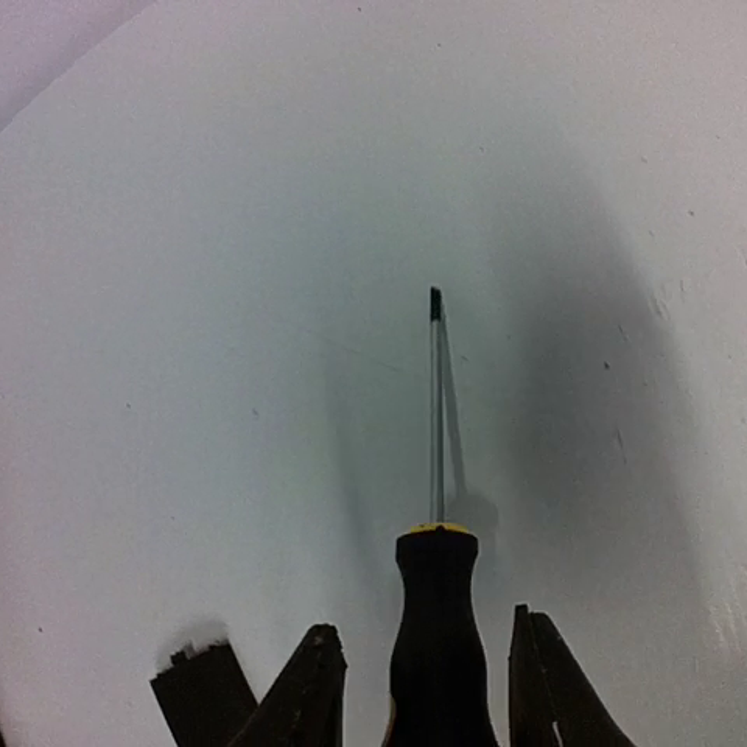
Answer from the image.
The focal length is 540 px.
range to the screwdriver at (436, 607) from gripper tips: 1.0 centimeters.
